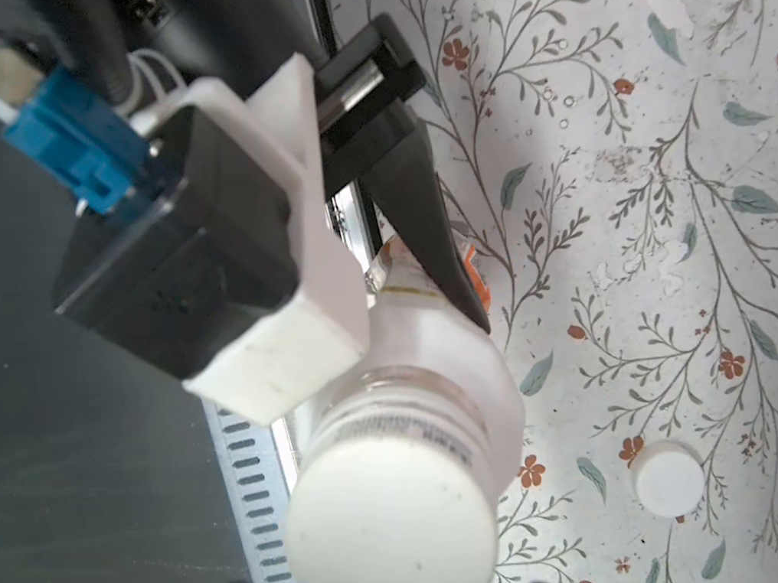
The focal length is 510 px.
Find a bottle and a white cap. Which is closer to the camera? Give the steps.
Bottle: at (413, 445), depth: about 8.4 cm
White cap: at (668, 471), depth: about 30.4 cm
Compare the depths: 8.4 < 30.4
Closer: bottle
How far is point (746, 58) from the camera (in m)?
0.284
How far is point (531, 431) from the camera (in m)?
0.320
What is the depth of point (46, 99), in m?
0.073
